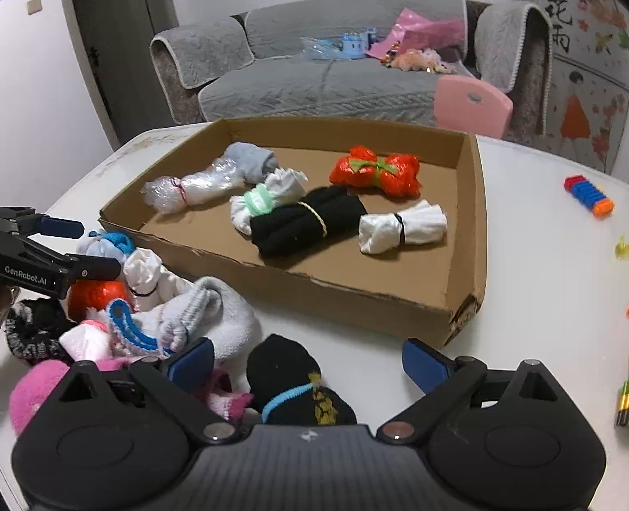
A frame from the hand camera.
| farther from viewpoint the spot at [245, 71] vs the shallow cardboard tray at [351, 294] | the spot at [245, 71] |
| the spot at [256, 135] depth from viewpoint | 37.6 cm |
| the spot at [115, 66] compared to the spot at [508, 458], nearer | the spot at [508, 458] |
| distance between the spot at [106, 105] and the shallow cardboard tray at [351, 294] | 280.3 cm |
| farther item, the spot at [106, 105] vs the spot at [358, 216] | the spot at [106, 105] |
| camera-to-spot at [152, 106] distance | 185.7 cm |
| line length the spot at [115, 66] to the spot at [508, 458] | 267.1 cm |
